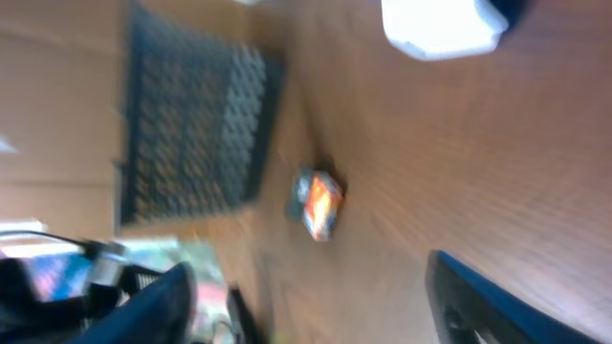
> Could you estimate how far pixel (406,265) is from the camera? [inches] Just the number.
12.4
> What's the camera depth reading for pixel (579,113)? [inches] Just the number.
7.8
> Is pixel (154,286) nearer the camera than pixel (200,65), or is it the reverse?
pixel (154,286)
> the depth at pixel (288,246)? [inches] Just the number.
21.6
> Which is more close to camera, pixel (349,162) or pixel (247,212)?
pixel (349,162)
